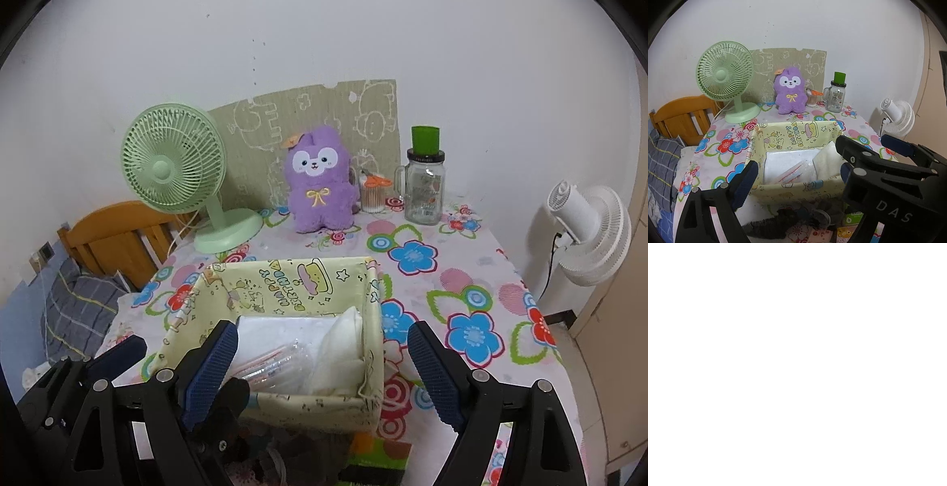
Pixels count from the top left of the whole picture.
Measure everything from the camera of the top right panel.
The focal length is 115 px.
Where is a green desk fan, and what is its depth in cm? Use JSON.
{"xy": [724, 75], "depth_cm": 26.8}
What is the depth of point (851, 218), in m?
0.150
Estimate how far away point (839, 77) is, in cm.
43.0
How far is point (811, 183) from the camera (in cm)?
14.4
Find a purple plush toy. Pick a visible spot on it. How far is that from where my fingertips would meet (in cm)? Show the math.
Where the fingertips would meet: at (798, 160), depth ≈ 13.1 cm
Purple plush toy: at (790, 91), depth ≈ 45.5 cm
Forward = object depth − fingertip depth = 45.5 − 13.1 = 32.4 cm
Right of the fingertips ≈ -3.2 cm
Down from the fingertips ≈ -19.5 cm
Straight-line distance = √(forward² + right² + down²) = √(32.4² + (-3.2)² + (-19.5)²) = 38.0 cm
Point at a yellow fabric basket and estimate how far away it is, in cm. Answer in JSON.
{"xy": [797, 134], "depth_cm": 27.5}
